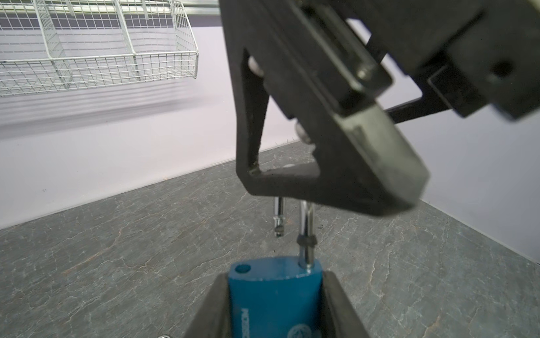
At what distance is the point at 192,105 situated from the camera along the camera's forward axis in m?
0.616

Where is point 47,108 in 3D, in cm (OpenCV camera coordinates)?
(-47.1, -11.9, 46.9)

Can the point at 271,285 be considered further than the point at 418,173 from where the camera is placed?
Yes

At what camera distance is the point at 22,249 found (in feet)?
1.410

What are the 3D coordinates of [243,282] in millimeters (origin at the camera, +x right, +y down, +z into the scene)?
(-10, 39, 84)

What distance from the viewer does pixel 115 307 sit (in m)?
0.338

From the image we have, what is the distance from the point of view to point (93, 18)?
1.404 ft

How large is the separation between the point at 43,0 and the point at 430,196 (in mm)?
860

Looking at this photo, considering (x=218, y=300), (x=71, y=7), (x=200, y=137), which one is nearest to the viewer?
(x=218, y=300)

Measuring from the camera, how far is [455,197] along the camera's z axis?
493 mm

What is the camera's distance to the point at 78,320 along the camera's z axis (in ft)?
1.061

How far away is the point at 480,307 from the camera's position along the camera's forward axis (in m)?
0.329

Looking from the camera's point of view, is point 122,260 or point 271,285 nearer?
point 271,285

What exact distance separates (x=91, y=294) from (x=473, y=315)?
56.8 cm

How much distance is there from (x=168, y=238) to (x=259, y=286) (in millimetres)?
421

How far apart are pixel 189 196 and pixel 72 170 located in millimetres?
276

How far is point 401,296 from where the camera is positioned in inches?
13.48

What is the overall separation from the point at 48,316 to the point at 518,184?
0.807 metres

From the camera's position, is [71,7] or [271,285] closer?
[271,285]

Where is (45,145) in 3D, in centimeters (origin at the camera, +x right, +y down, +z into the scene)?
(-49.2, -4.9, 48.8)

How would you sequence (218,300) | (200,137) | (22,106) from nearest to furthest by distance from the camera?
(218,300) < (22,106) < (200,137)

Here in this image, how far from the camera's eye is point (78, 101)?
49.1 centimetres

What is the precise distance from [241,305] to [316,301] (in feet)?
0.092
